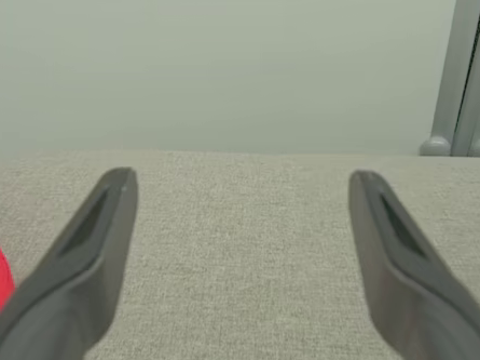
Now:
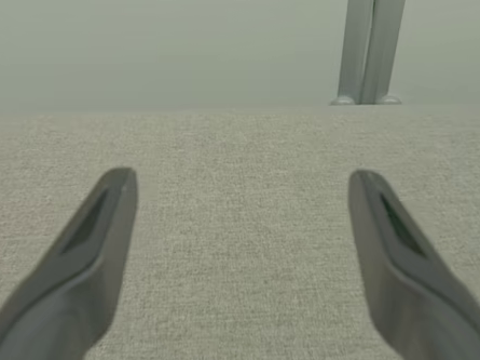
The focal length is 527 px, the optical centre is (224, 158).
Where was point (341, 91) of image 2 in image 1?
[432, 139]
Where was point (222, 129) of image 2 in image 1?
[326, 184]
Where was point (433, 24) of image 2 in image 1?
out of view
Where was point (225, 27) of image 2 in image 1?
[316, 60]
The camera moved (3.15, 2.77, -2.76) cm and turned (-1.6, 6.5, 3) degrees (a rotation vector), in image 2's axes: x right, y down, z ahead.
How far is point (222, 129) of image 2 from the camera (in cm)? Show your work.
In image 1: (326, 184)
Lens distortion: small
Corrected for the turn = (326, 184) rotated by (1.6, -6.5, -3) degrees = (266, 165)
Shift in x = 266 - 222 = 44 px
Pixels from centre = 266 - 224 = 42 px
Depth = (focal length * move right - pixels from centre * move ahead) / shift = (527 * 3.15 - 42 * (-2.76)) / 44 = (1660.05 - (-115.92)) / 44 = 1775.97 / 44 = 40.4 cm
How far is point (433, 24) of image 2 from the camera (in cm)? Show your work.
In image 1: out of view, so can't triangulate
Depth by eye: about 70.6 cm
